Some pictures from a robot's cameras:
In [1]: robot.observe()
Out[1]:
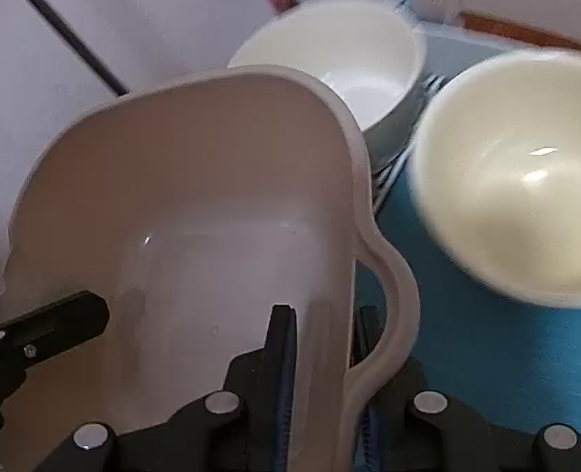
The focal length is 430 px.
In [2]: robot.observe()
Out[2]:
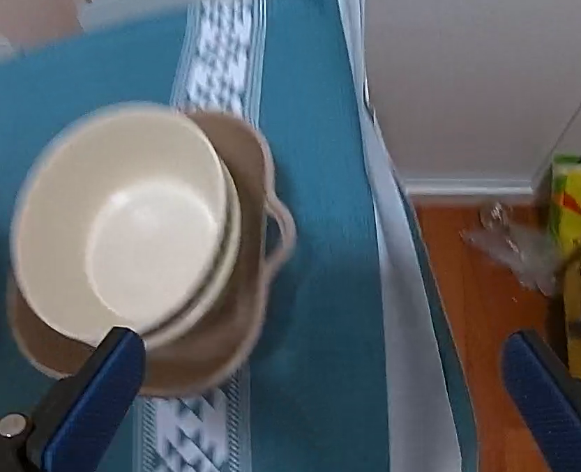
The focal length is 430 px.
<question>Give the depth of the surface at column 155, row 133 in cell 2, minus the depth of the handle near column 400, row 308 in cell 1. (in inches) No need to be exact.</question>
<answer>5 inches.</answer>
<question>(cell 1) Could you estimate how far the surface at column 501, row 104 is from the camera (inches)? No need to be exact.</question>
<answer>Around 7 inches.</answer>
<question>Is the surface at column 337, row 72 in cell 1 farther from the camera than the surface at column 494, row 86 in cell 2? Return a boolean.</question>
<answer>False</answer>
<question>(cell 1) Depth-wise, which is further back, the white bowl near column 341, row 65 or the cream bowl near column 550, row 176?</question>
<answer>The white bowl.</answer>
